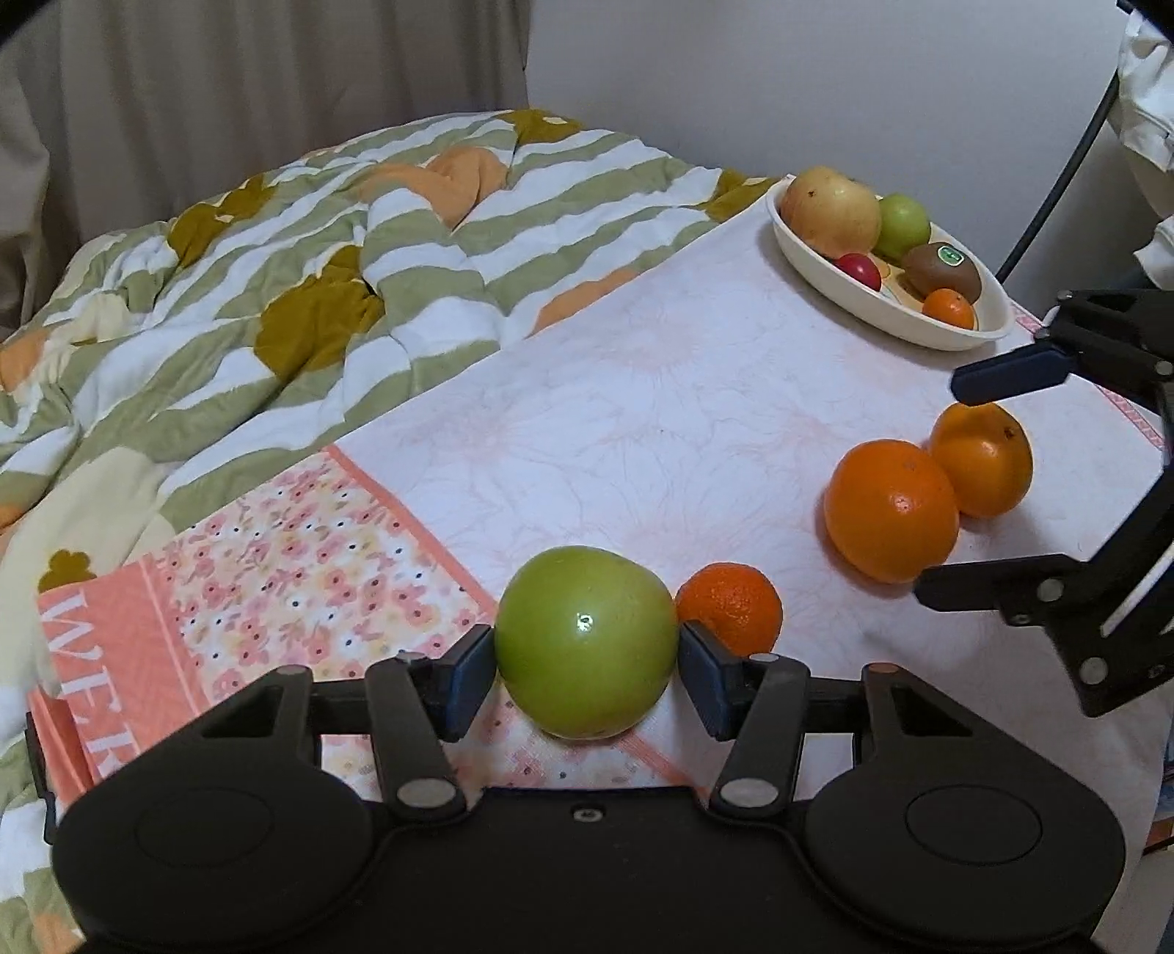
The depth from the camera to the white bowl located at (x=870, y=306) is 0.27m.
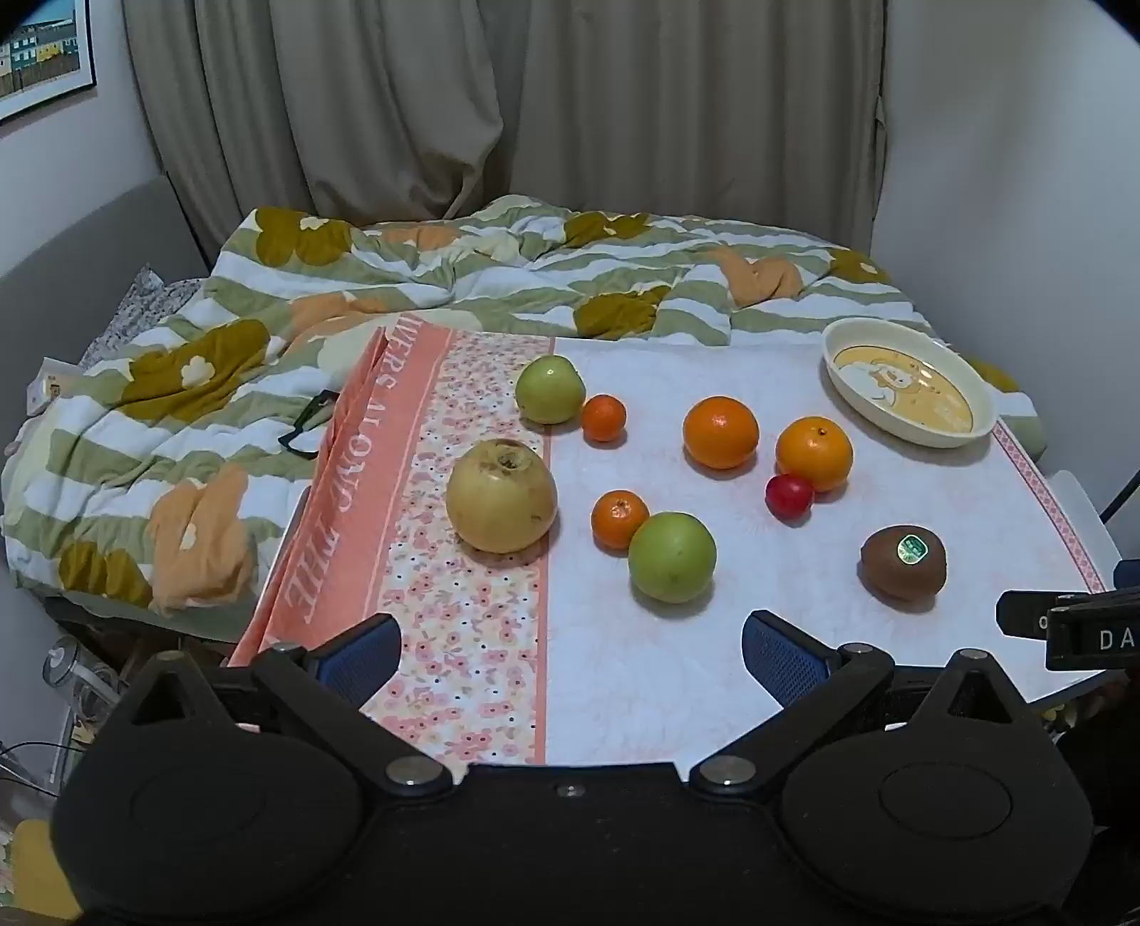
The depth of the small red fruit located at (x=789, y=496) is 0.34m.
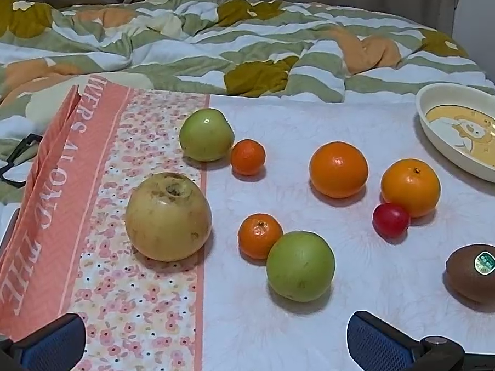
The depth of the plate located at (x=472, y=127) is 0.47m.
